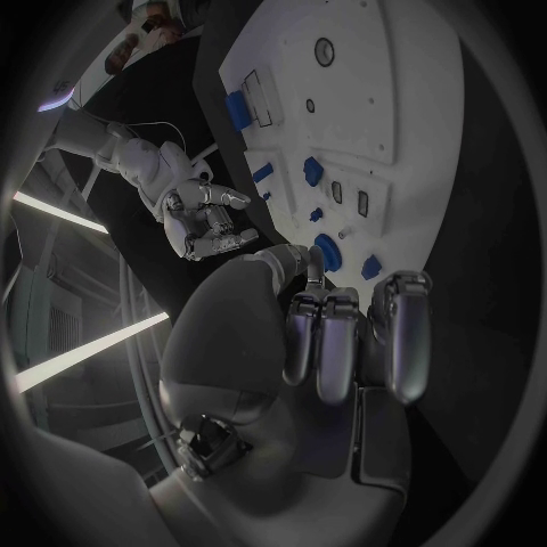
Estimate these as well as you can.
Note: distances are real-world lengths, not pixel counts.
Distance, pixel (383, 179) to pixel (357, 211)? 1.8 inches
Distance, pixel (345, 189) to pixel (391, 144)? 2.9 inches
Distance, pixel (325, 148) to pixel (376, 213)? 3.0 inches
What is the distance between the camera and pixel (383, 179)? 4.2 inches
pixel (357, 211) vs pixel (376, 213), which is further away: pixel (357, 211)
